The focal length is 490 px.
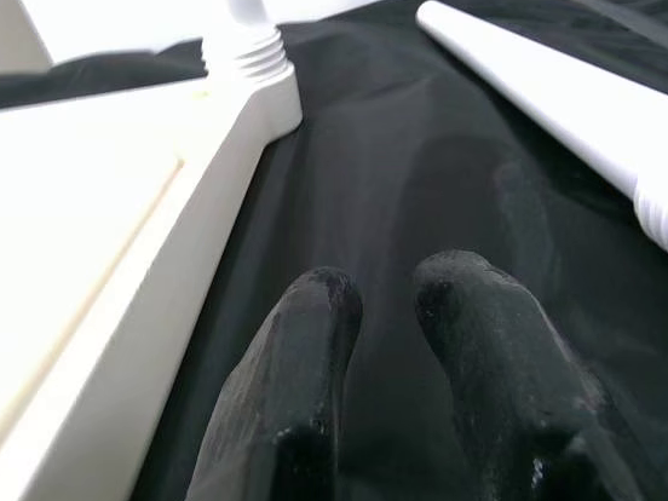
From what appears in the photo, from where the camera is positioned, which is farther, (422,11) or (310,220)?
(422,11)

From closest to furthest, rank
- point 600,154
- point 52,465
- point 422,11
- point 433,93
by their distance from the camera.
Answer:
point 52,465 < point 600,154 < point 433,93 < point 422,11

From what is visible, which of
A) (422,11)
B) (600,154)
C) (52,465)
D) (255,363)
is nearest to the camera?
(255,363)

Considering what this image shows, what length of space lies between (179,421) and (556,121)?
0.180 meters

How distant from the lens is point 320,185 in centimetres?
22.8

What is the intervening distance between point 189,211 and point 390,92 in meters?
0.181

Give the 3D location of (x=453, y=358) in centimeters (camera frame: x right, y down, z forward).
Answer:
(2.0, 1.8, 8.1)

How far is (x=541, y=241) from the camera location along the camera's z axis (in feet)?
0.567

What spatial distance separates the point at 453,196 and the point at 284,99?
0.118m

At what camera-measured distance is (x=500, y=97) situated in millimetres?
273

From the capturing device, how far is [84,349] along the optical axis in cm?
11.8

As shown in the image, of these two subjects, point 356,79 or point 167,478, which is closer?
point 167,478

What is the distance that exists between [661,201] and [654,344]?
1.64 inches

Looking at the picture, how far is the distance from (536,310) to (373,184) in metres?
0.153

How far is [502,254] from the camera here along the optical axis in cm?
16.9

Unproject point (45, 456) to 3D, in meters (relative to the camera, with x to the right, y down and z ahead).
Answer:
(-0.054, 0.039, 0.094)

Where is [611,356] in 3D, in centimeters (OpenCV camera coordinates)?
(7.5, 2.9, 13.1)

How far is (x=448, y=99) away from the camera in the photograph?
27.5 centimetres

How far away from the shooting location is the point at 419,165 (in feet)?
0.727

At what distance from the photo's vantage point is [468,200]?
0.196m

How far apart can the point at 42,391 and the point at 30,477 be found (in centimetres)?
2.3

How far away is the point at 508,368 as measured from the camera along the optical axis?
2.46 inches

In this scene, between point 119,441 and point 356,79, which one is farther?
point 356,79
